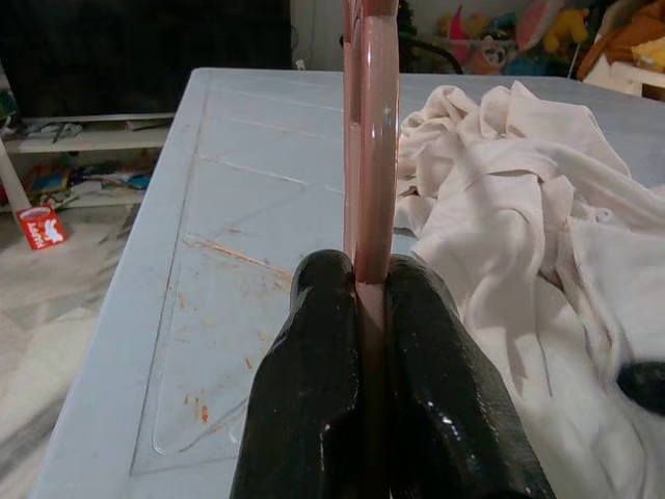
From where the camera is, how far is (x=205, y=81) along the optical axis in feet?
2.242

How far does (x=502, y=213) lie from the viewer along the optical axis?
17.8cm

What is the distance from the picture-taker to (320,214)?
30.0 centimetres

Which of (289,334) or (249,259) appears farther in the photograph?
(249,259)

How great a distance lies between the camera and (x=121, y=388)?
17.3cm

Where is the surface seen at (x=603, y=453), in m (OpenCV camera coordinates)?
(0.092, 0.071, 0.146)

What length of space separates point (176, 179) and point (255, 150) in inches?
3.55

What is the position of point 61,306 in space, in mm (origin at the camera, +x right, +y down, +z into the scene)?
(-834, 175, 1277)

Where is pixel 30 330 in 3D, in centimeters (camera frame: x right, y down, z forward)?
(-86.6, 23.1, 119.1)

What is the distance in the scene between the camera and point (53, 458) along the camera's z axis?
0.479 feet

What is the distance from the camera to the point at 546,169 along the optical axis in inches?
8.95

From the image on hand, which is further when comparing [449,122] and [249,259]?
[449,122]

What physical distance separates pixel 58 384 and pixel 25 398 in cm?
6.9

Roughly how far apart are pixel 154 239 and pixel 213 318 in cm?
9.1

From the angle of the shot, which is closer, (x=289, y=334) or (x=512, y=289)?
(x=289, y=334)

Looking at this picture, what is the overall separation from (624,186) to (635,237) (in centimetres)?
5.9

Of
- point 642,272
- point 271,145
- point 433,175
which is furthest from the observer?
point 271,145

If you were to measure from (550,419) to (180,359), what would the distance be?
0.149 meters

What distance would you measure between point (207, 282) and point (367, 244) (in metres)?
0.172

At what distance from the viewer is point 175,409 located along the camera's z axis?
0.165 m

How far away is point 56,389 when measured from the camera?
1028 mm

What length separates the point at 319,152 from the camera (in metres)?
0.410

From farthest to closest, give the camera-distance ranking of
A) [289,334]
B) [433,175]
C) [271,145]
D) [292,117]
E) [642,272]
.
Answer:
[292,117]
[271,145]
[433,175]
[642,272]
[289,334]
